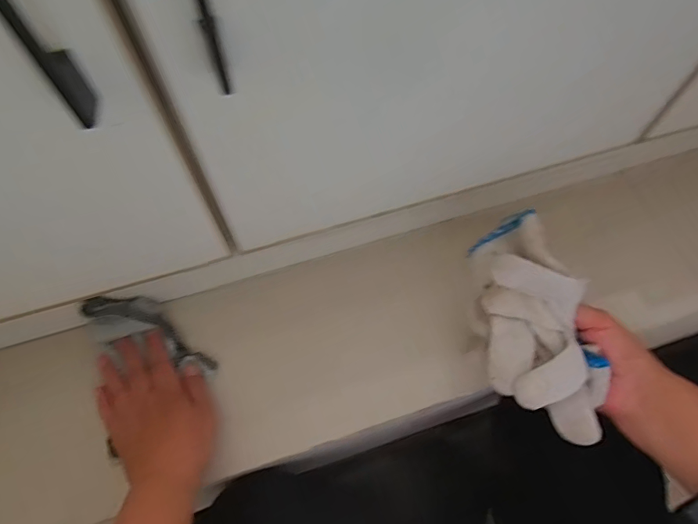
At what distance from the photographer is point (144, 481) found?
341mm

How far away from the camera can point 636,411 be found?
358 millimetres

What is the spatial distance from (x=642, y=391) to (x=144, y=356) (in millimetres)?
432

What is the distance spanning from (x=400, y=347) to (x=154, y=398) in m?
0.32

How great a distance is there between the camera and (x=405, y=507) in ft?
1.72

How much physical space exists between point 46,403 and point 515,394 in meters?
0.52

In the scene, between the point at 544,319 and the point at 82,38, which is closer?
the point at 82,38

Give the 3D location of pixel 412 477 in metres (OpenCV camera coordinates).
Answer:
(0.074, 0.250, 0.536)

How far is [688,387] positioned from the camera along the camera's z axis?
346 millimetres

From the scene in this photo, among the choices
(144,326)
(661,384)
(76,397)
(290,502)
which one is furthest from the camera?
(76,397)

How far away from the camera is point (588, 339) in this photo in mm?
376

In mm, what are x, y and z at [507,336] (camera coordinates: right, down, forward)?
(130, 60, 376)

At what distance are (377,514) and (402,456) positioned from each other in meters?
0.07

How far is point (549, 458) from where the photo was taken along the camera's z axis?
509 millimetres

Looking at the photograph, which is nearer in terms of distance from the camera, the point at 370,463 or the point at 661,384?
the point at 661,384

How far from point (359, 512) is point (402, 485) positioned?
58mm

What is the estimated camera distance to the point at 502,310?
0.38 m

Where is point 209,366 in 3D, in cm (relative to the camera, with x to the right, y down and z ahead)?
(-13.4, 10.0, 44.5)

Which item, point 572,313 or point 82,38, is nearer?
point 82,38

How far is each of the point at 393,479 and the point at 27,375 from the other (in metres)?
0.44

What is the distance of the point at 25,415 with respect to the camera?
0.52 m

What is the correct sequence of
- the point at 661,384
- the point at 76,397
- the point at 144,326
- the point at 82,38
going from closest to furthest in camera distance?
1. the point at 82,38
2. the point at 661,384
3. the point at 144,326
4. the point at 76,397

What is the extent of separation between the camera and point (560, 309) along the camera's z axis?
1.232ft
